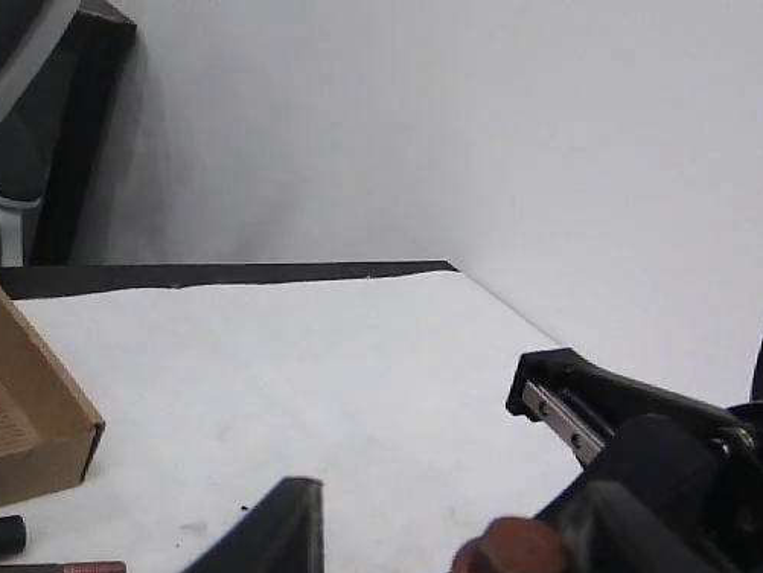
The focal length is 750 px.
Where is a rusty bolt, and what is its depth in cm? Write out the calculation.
Position in the image: (520, 563)
Edges: (471, 559), (565, 569)
Size in the image = √((565 − 471)² + (569 − 559)²) = 95 px
Physical size ≈ 1.4 cm
Depth = focal length × physical size ÷ size in the image = 750 × 1.4 ÷ 95 = 11.1 cm
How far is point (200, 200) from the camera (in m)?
1.220
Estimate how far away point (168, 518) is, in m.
0.400
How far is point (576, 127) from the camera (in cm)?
77.2
